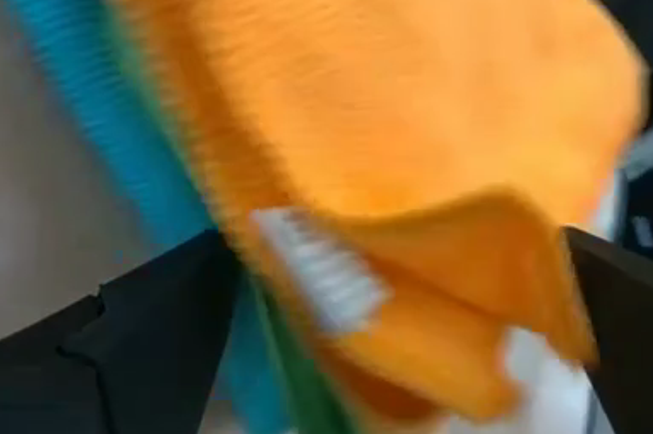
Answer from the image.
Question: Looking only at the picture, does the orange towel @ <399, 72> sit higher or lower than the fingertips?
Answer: The orange towel @ <399, 72> is higher in the picture.

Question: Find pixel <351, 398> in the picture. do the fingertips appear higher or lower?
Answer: In the picture, the fingertips appear higher than pixel <351, 398>.

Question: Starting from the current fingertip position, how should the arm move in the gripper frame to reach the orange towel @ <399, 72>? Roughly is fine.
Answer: The orange towel @ <399, 72> is 0 cm right, 3 cm up and 2 cm forward.

